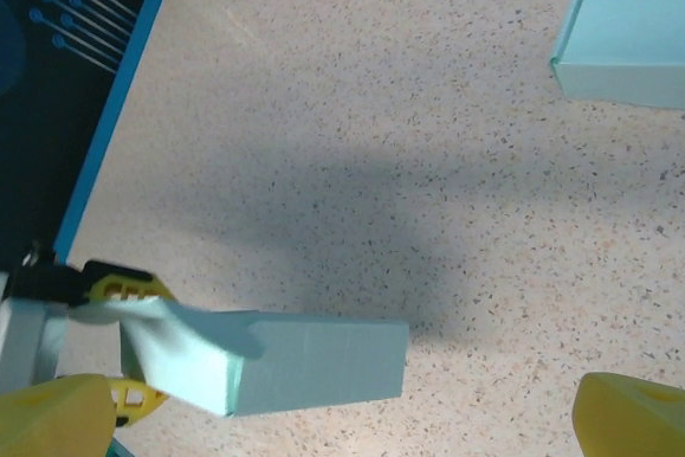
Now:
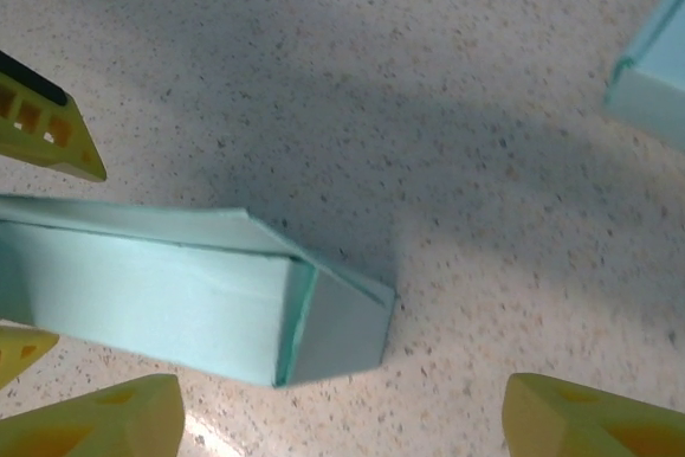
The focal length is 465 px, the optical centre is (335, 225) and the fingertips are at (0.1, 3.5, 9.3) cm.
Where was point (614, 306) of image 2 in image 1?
[612, 221]
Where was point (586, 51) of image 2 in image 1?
[543, 63]
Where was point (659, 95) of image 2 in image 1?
[585, 73]
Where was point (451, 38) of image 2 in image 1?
[451, 86]
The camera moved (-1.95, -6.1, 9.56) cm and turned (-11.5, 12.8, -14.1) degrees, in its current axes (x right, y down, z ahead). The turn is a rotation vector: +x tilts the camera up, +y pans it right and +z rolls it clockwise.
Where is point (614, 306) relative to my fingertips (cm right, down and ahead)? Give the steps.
In image 1: (612, 221)
Lens distortion: small
Corrected for the turn = (612, 221) rotated by (11.5, -12.8, 14.1) degrees = (493, 182)
Parallax in y = 182 - 306 = -124 px
Pixels from centre = 182 - 225 = -43 px
Depth = (focal length * move down - pixels from centre * move ahead) / parallax = (465 * (-6.1) - (-43) * 9.56) / (-124) = (-2836.5 - (-411.08)) / (-124) = -2425.42 / (-124) = 19.6 cm
Right of the camera ~ 11.9 cm
Down from the camera ~ 3.5 cm
Offset = (right, down, depth) - fingertips = (11.9, 3.5, 19.6) - (0.1, 3.5, 9.3) = (11.8, 0.0, 10.3) cm
Between the fingers? no
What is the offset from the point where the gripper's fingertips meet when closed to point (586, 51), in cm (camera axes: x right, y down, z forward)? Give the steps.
In image 1: (543, 63)
Lens distortion: small
Corrected for the turn = (543, 63) rotated by (11.5, -12.8, 14.1) degrees = (483, 14)
Parallax in x = 483 - 586 = -103 px
Pixels from centre = 483 - 335 = 148 px
Depth = (focal length * move right - pixels from centre * move ahead) / parallax = (465 * (-1.95) - 148 * 9.56) / (-103) = (-906.75 - 1414.88) / (-103) = -2321.63 / (-103) = 22.5 cm
Right of the camera ~ 12.3 cm
Down from the camera ~ -8.5 cm
Offset = (right, down, depth) - fingertips = (12.3, -8.5, 22.5) - (0.1, 3.5, 9.3) = (12.2, -12.0, 13.2) cm
Between the fingers? no
